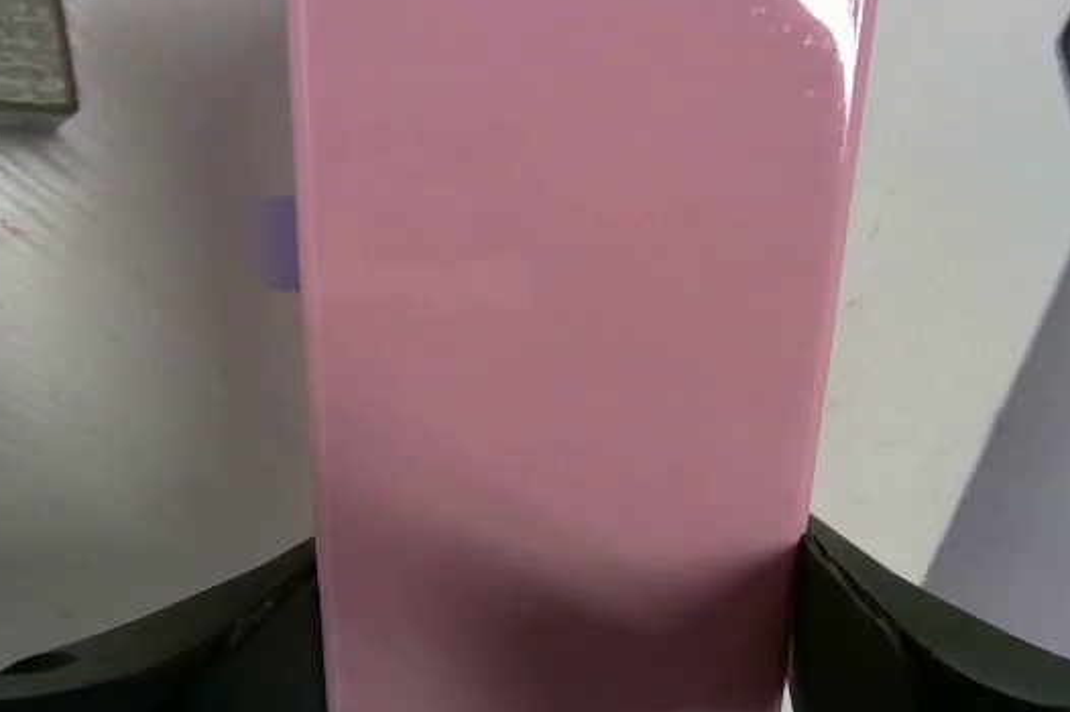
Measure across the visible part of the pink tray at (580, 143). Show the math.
Actual size ≈ 6.6 cm
Edge pixels: (318, 423), (818, 423)
Size in pixels = 818 − 318 = 500 px
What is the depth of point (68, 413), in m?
0.158
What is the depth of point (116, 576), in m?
0.169
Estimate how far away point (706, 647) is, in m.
0.119
